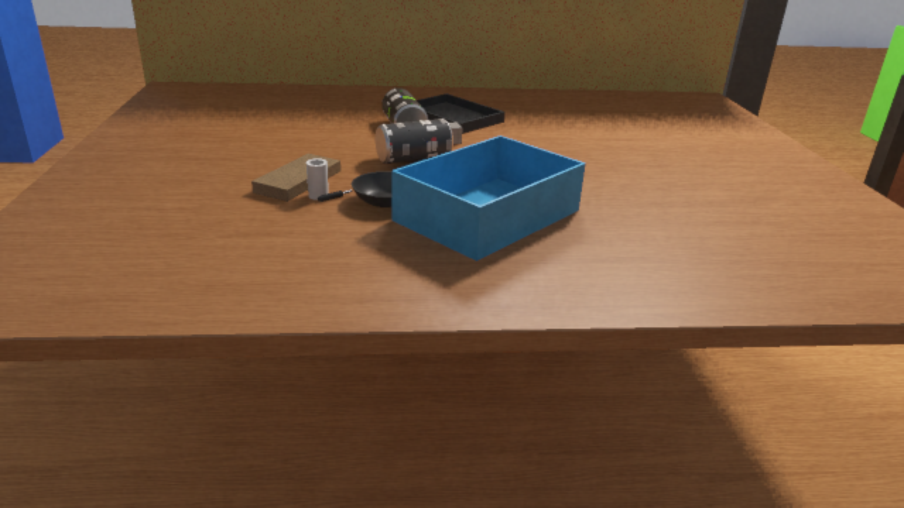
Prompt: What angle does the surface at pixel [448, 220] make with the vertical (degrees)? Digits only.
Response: 0

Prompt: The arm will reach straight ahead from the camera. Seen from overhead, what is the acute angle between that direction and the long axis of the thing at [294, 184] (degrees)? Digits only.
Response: 24

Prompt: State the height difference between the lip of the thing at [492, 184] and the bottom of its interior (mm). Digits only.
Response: 72

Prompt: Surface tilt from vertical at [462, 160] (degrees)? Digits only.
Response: 0

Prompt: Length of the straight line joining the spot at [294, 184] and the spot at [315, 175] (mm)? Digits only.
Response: 41

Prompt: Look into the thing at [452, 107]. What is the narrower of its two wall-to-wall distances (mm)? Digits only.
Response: 122

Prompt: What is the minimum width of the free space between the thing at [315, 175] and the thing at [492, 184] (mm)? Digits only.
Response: 124

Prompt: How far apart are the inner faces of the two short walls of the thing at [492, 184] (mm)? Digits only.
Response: 227

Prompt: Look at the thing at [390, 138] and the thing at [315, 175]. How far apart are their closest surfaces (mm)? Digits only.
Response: 139

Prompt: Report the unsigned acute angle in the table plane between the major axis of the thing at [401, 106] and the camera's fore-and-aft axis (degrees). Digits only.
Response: 18

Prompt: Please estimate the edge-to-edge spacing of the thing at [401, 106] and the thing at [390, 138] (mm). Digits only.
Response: 62

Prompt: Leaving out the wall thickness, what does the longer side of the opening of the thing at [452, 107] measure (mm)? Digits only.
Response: 162

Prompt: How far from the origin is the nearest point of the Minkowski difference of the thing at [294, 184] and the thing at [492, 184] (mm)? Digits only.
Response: 164

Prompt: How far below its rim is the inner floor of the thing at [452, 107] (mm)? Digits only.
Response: 18

